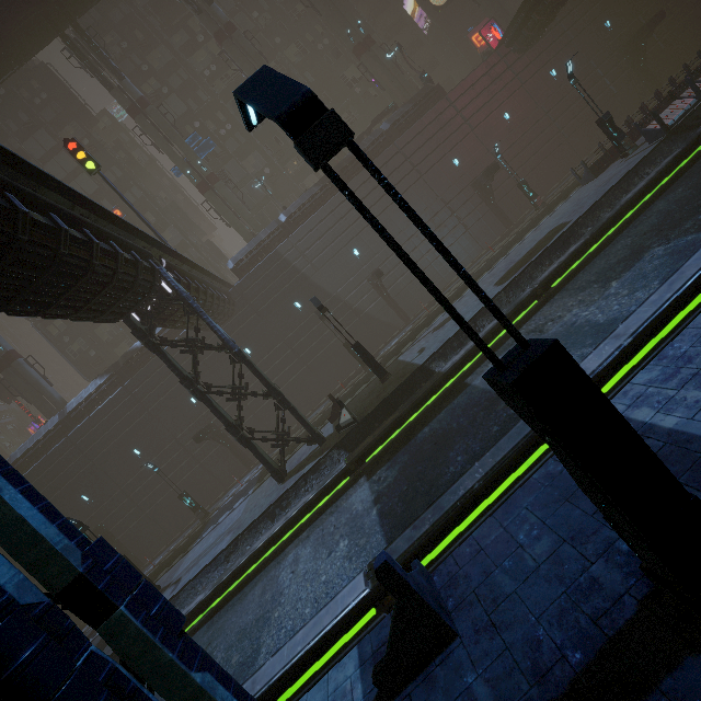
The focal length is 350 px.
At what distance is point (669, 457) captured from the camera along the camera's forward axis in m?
3.99

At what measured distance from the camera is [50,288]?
404 inches

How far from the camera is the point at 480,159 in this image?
100ft

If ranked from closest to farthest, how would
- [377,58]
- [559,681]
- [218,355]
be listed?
[559,681], [218,355], [377,58]

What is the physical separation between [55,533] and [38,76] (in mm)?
55655

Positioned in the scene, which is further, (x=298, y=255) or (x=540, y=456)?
(x=298, y=255)

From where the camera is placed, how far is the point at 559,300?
12.8 meters

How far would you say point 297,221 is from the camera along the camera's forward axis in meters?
29.6

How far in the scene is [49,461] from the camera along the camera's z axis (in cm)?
2811

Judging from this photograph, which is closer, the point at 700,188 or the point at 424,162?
the point at 700,188

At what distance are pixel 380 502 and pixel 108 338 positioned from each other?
1590 inches

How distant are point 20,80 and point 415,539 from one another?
58.0 meters

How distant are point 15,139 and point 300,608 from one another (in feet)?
170

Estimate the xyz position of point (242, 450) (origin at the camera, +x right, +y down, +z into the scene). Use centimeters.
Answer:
(-907, 842, 2945)

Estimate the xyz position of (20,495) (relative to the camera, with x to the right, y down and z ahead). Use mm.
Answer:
(-3219, 1414, 3416)

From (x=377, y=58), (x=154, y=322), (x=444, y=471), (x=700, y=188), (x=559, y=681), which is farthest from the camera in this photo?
(x=377, y=58)

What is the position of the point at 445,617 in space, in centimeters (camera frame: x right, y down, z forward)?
(114, 321, 421)

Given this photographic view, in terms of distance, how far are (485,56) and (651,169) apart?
27364mm

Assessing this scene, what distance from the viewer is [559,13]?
99.2 ft

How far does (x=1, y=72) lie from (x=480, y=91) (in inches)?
1584

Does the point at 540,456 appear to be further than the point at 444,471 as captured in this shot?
No

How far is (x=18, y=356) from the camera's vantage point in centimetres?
3192

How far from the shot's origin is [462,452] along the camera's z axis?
30.8ft
